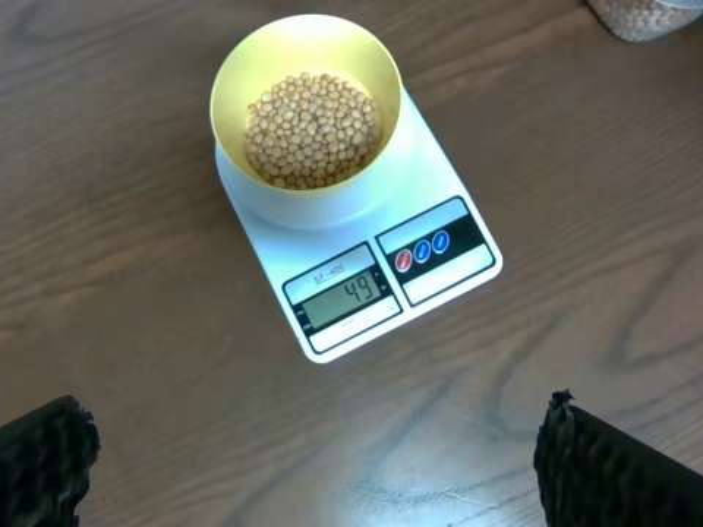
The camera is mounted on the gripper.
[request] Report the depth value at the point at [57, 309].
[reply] About 34.8 cm from the camera.
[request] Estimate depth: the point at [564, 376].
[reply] Looks like 33.2 cm.
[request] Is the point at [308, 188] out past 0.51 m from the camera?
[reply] No.
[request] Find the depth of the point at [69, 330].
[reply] I'd say 34.4 cm.
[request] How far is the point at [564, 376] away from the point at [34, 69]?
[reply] Best guess: 49.0 cm.
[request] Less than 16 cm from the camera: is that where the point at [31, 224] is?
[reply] No.
